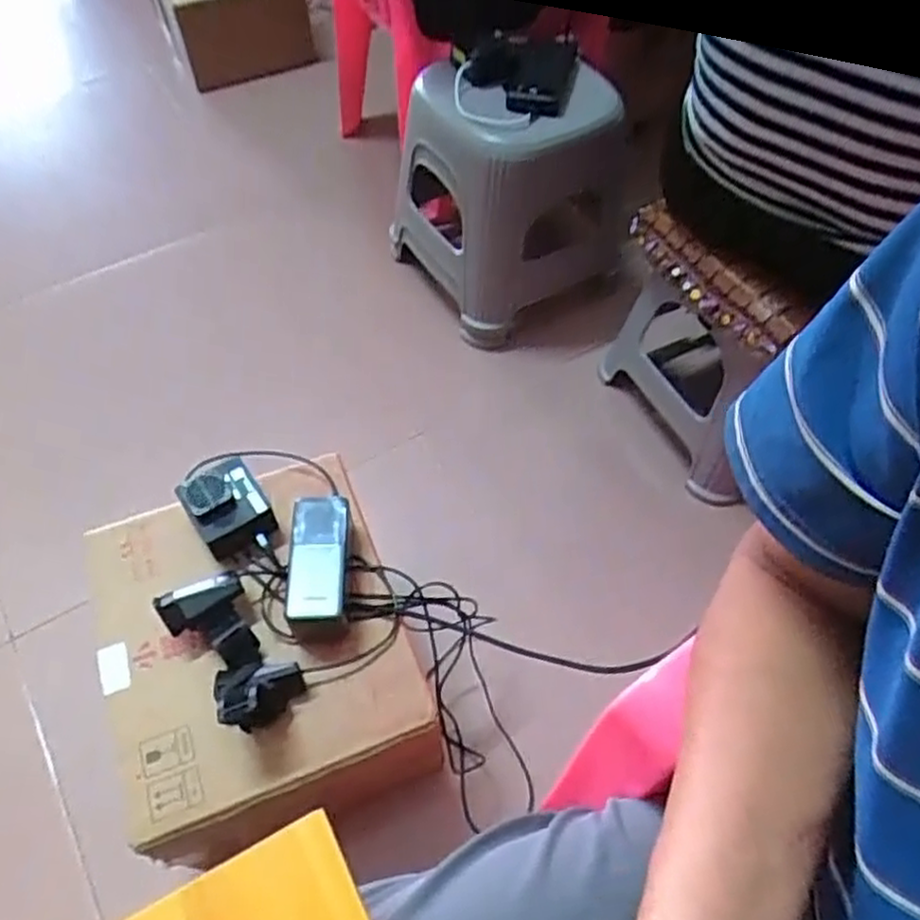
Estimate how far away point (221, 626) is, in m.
0.629
